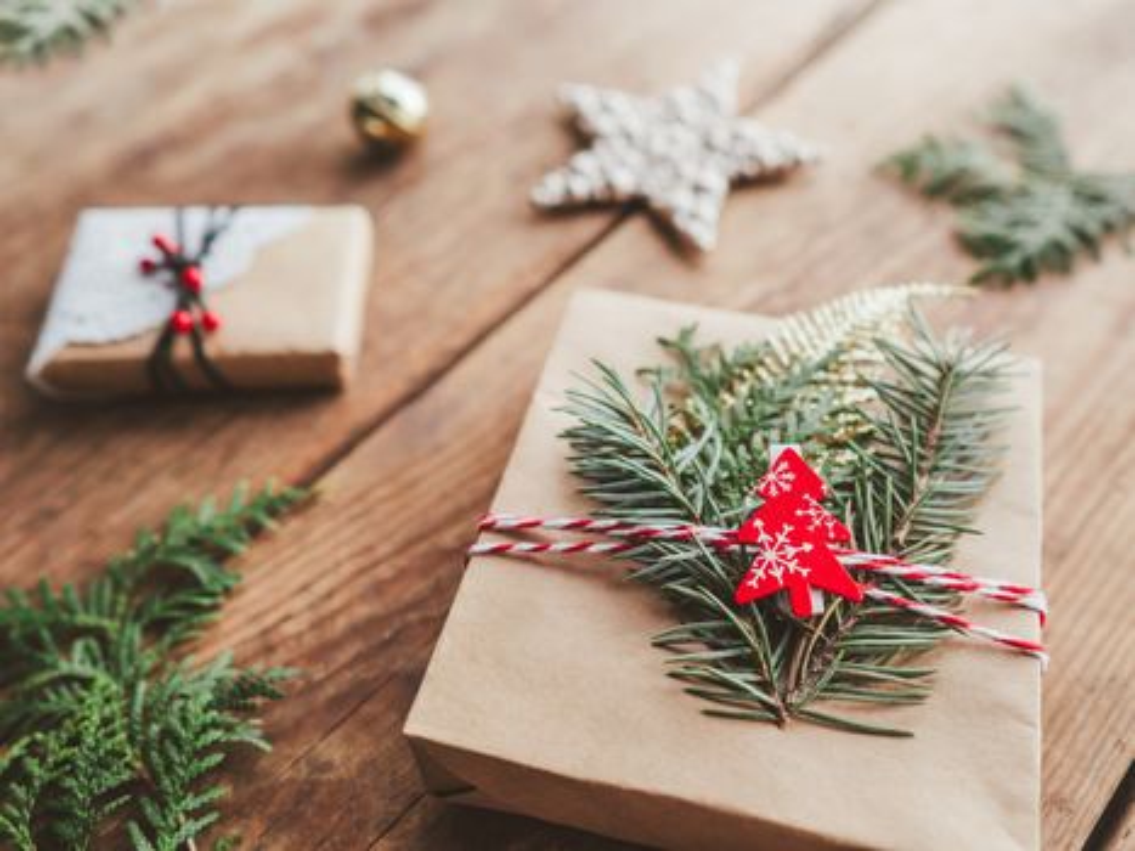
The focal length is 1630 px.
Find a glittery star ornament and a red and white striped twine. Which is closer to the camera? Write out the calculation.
Glittery star ornament: at (669, 151), depth ≈ 65.0 cm
Red and white striped twine: at (727, 543), depth ≈ 49.1 cm
Depths: 49.1 < 65.0
Answer: red and white striped twine
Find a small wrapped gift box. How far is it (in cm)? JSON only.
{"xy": [205, 300], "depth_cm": 60.5}
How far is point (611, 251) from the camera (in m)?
0.644
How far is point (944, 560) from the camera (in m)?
0.502
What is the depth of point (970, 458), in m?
0.522
